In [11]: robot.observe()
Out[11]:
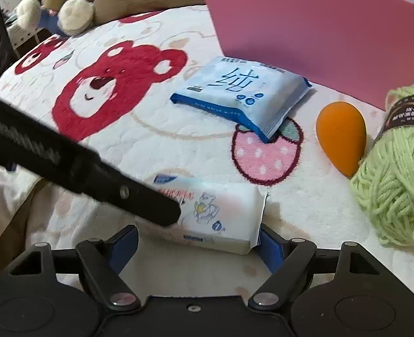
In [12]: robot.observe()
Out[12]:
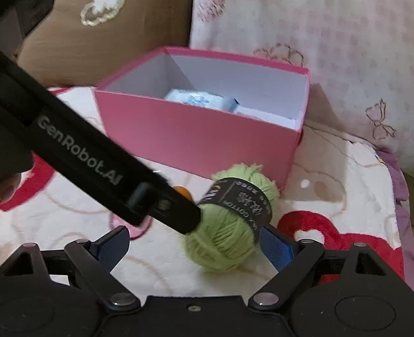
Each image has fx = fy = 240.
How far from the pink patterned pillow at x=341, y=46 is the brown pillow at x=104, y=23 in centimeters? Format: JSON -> {"estimate_cm": 48.7}
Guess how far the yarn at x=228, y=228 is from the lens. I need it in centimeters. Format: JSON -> {"estimate_cm": 19.6}
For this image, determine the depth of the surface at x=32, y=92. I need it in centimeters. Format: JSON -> {"estimate_cm": 6.2}
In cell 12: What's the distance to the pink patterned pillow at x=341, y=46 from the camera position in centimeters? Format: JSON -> {"estimate_cm": 32.2}
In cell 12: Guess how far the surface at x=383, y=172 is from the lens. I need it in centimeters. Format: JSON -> {"estimate_cm": 30.8}
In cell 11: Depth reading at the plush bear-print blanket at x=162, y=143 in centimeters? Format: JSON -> {"estimate_cm": 21.6}
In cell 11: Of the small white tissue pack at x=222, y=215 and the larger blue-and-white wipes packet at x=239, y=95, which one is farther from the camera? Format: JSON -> {"estimate": "larger blue-and-white wipes packet"}
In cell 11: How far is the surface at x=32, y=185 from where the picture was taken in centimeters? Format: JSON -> {"estimate_cm": 18.8}
